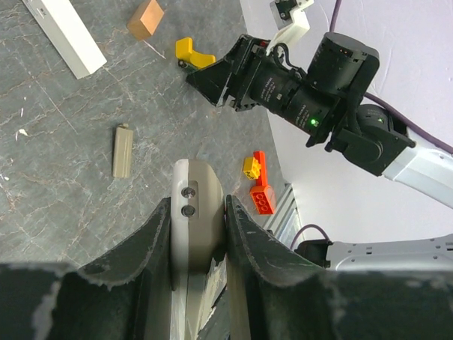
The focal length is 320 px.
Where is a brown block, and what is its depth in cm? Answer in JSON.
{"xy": [144, 19], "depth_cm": 39.3}
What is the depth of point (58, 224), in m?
0.297
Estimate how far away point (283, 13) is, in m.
0.399
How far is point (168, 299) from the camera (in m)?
0.103
